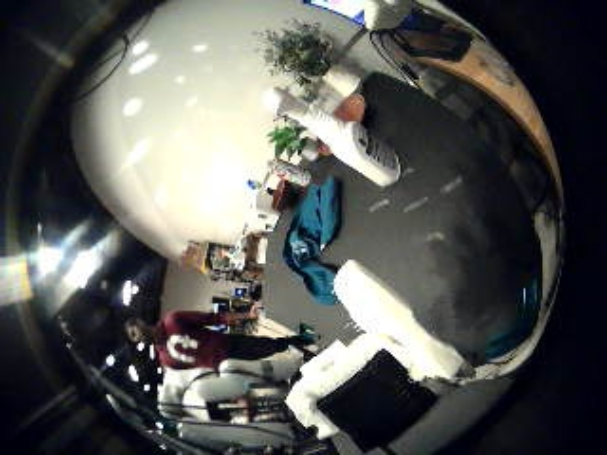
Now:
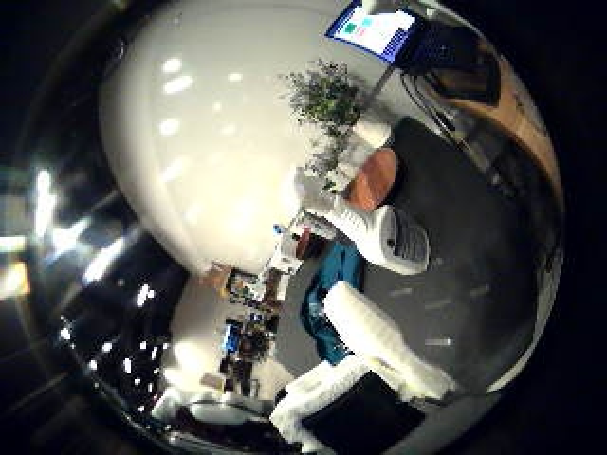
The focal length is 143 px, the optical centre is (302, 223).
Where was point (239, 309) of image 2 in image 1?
[223, 286]
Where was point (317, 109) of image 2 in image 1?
[289, 59]
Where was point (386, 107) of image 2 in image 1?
[355, 63]
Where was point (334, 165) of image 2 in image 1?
hidden
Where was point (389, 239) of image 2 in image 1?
[361, 139]
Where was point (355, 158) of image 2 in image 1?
[325, 108]
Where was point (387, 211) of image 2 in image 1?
[357, 122]
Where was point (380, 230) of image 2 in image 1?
[351, 129]
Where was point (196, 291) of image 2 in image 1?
[177, 274]
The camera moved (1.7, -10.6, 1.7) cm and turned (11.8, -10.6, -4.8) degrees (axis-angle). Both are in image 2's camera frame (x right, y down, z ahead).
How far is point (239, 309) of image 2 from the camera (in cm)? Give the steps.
Same point in image 1: (223, 286)
Lens distortion: too large to triangulate
Estimated depth ≈ 455.3 cm
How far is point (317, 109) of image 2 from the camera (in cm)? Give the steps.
Same point in image 1: (289, 59)
Lens distortion: too large to triangulate
Estimated depth ≈ 38.2 cm
